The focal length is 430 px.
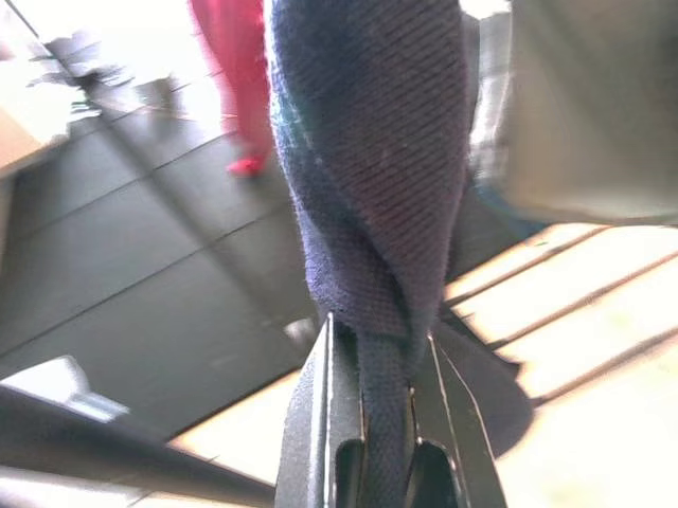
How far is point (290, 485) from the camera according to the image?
0.06m

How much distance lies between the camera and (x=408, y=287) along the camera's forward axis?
2.76 inches

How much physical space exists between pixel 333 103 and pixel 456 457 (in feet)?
0.18

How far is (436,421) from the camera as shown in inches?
2.67

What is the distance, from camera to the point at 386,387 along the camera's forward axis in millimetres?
71

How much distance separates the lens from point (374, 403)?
0.231ft

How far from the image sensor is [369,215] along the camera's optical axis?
65mm

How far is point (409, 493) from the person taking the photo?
70 millimetres

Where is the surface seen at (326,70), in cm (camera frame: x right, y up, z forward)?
(-0.2, 2.7, 6.3)

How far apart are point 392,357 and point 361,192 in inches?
1.12

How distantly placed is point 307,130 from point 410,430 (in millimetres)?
51

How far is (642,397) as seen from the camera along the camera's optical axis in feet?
2.48

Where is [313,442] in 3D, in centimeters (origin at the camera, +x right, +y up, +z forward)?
(-0.5, -3.0, 6.6)

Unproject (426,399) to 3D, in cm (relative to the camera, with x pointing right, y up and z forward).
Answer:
(1.4, -2.4, 7.1)

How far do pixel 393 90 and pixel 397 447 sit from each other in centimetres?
5.6

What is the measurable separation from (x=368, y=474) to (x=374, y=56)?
6.4 centimetres

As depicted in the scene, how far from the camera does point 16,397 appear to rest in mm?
152

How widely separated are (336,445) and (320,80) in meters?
0.06
